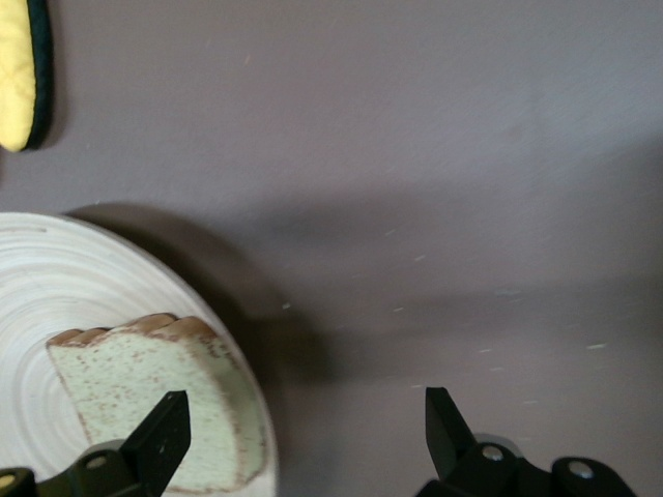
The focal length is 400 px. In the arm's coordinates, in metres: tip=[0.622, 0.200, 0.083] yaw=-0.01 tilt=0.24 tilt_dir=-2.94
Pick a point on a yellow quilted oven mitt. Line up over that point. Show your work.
Yellow quilted oven mitt: pixel (26, 46)
Going straight down, the gripper lands at: (348, 322)
Offset right in the image ≈ -0.198 m
Offset up in the image ≈ 0.171 m
Image right, in the arm's axes = (cos(yaw), sin(yaw)) = (cos(-0.01), sin(-0.01)) = (1.000, -0.010)
Image up, in the arm's axes = (-sin(yaw), cos(yaw)) = (0.010, 1.000)
Move = offset right × image right + offset up × image up = -0.198 × (1.000, -0.010) + 0.171 × (0.010, 1.000) = (-0.196, 0.173) m
Target = tip + move = (0.622, 0.200) + (-0.196, 0.173) = (0.426, 0.373) m
Length of the move = √((-0.196)² + 0.173²) = 0.261 m
Already lined up (within 0.02 m)? 0.261 ≥ 0.02, so no
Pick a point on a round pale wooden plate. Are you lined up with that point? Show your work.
Round pale wooden plate: pixel (69, 273)
Going straight down, the gripper lands at: (348, 322)
Offset right in the image ≈ -0.175 m
Offset up in the image ≈ 0.030 m
Image right, in the arm's axes = (cos(yaw), sin(yaw)) = (cos(-0.01), sin(-0.01)) = (1.000, -0.010)
Image up, in the arm's axes = (-sin(yaw), cos(yaw)) = (0.010, 1.000)
Move = offset right × image right + offset up × image up = -0.175 × (1.000, -0.010) + 0.030 × (0.010, 1.000) = (-0.175, 0.032) m
Target = tip + move = (0.622, 0.200) + (-0.175, 0.032) = (0.447, 0.232) m
Length of the move = √((-0.175)² + 0.032²) = 0.178 m
Lined up (within 0.02 m)? 0.178 ≥ 0.02, so no
